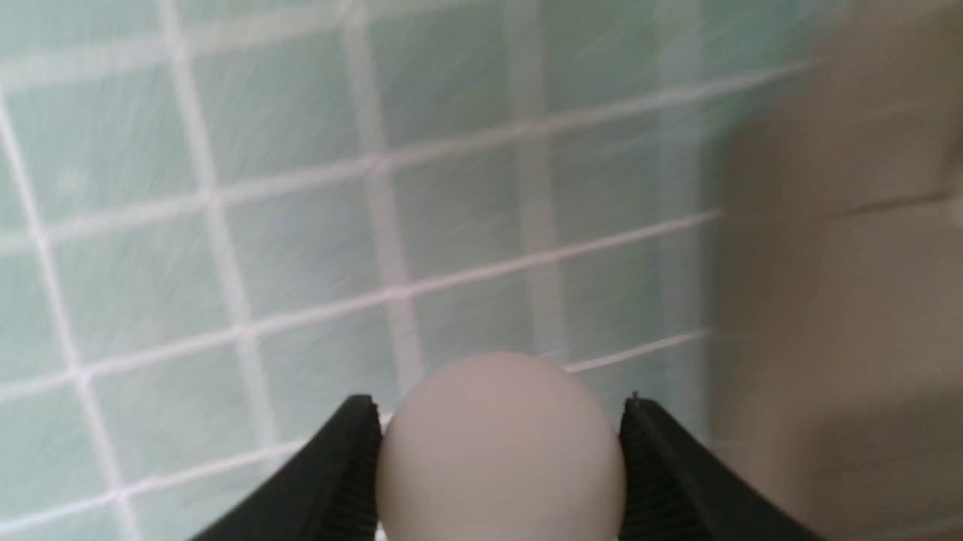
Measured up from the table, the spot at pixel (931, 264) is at 0.0 cm.
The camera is 22.3 cm above the table.
